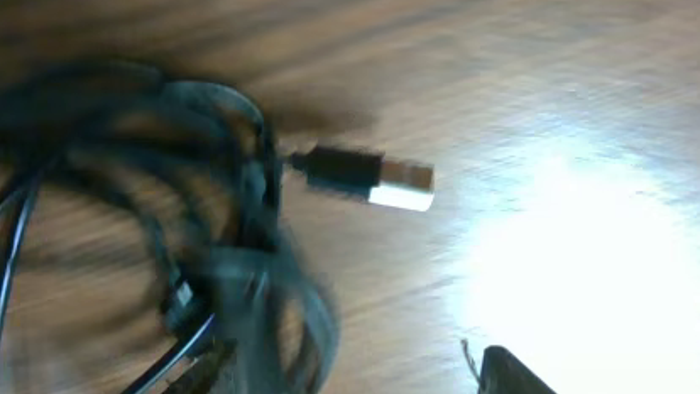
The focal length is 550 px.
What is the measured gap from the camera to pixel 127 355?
0.509 ft

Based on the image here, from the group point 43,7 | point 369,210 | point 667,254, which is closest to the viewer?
point 43,7

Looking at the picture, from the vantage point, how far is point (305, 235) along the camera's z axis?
0.15 metres

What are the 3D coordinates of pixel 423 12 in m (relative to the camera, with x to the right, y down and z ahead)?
(0.019, -0.047, 0.137)

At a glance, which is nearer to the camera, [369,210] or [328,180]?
[328,180]

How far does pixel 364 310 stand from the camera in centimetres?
16.2

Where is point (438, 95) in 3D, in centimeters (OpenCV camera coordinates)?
(2.4, -2.7, 14.5)

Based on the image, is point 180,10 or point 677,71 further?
point 677,71

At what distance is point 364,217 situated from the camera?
0.15m

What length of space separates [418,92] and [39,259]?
0.11 m

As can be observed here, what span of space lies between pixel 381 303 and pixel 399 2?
8.4 centimetres

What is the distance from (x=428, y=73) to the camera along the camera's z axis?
143mm

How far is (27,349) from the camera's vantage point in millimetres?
150

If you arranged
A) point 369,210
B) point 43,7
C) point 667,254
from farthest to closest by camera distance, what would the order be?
point 667,254 → point 369,210 → point 43,7

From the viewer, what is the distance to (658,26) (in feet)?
0.49

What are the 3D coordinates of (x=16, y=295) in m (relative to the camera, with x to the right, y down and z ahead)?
(-0.086, 0.025, 0.145)

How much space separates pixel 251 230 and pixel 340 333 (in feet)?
0.14

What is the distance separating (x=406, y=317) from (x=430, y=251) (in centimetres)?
2.2

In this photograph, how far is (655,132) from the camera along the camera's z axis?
15.8 cm

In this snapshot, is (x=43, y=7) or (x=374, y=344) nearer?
(x=43, y=7)

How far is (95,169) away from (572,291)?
142mm

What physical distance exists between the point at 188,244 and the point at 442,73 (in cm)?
8.1

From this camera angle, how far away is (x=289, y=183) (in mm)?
146
